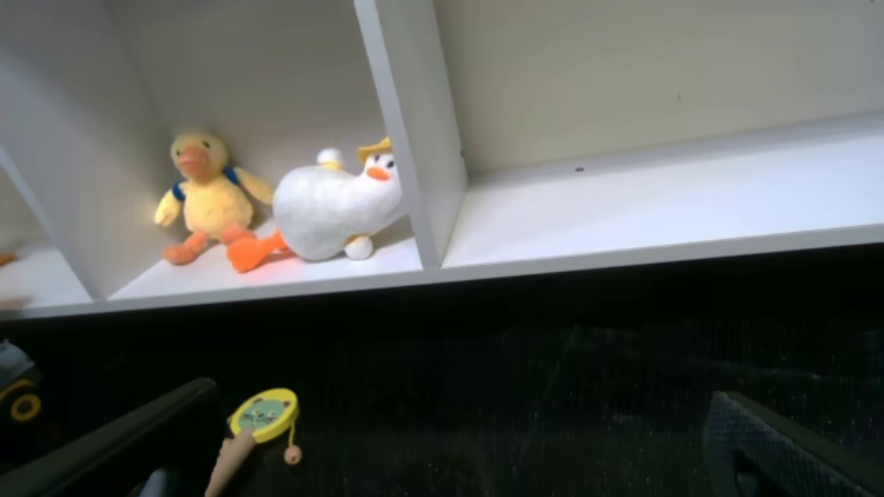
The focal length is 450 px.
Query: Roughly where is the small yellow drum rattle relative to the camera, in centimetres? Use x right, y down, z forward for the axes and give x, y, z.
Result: -13.1, 12.2, 32.0
